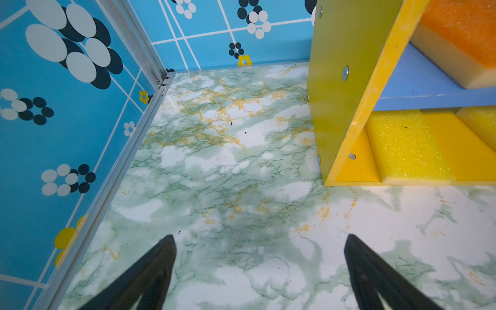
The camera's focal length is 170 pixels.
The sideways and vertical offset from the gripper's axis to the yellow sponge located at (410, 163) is 0.190 meters to the right and 0.027 meters down.
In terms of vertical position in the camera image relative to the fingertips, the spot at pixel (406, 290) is further down.
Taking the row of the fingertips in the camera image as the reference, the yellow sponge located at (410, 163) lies above it.
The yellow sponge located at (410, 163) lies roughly 0.225 meters from the fingertips.
